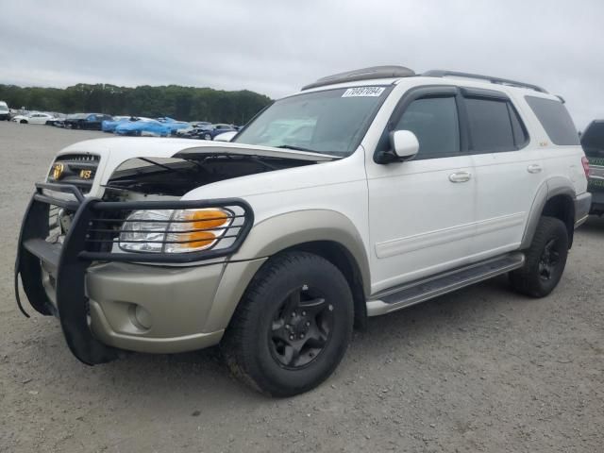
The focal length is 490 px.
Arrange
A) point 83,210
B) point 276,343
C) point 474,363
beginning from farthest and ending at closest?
1. point 474,363
2. point 276,343
3. point 83,210

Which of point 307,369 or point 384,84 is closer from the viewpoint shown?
point 307,369

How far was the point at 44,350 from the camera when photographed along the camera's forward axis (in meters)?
3.26

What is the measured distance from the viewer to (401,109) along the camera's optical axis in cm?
330

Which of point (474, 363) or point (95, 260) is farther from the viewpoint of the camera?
point (474, 363)

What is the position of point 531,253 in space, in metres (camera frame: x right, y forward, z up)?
(2.07, 4.46, -0.24)

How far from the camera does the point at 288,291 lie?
2.62m

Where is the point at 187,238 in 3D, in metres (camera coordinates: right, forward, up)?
(-0.54, 2.34, -0.06)

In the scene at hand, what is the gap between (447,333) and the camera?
150 inches

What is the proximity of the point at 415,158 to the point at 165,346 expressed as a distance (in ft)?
6.59

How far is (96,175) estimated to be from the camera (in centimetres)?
248

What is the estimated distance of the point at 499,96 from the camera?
167 inches

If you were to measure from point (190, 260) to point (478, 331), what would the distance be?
2.55m

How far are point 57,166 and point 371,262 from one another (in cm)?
203

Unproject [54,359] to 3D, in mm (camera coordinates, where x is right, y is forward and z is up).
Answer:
(-1588, 3166, -850)

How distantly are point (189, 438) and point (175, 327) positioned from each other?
0.58 m

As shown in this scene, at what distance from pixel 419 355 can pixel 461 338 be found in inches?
19.7

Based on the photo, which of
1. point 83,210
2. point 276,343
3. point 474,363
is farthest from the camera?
point 474,363

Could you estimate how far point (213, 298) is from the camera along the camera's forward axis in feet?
7.82

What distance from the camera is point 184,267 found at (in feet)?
7.63

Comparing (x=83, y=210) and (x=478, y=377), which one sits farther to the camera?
(x=478, y=377)

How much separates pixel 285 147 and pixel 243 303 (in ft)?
4.37

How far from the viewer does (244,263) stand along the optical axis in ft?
7.97
